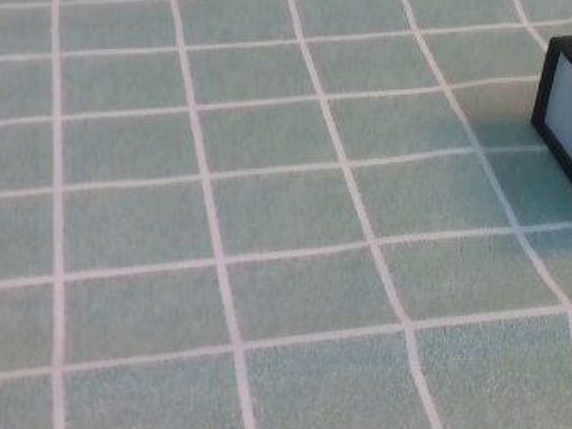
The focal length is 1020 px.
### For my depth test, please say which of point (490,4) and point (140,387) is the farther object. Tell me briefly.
From the camera's viewpoint, the farther of point (490,4) and point (140,387) is point (490,4).

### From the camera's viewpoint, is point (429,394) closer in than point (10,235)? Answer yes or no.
yes

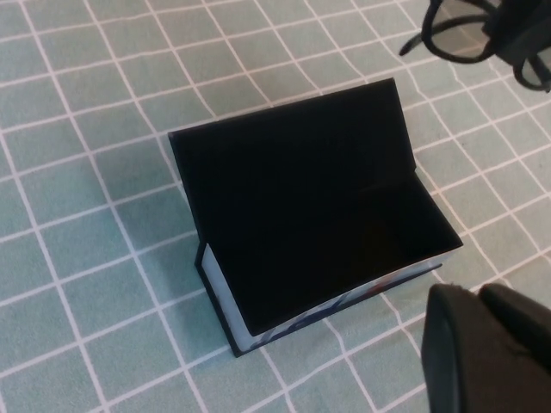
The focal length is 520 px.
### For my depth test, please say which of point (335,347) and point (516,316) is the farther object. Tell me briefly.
From the camera's viewpoint, the farther of point (335,347) and point (516,316) is point (335,347).

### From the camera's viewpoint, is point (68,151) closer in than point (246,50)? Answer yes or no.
yes

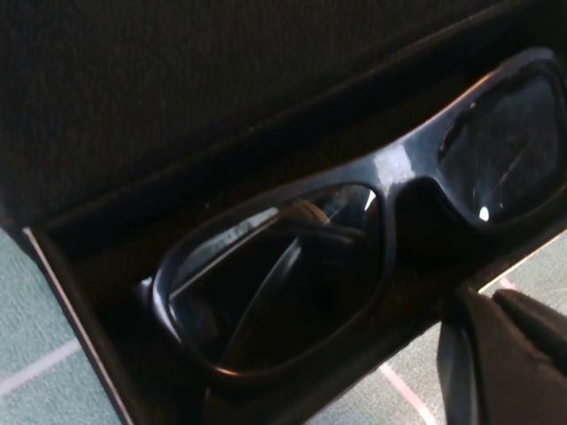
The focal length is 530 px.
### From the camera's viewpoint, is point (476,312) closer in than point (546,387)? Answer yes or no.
no

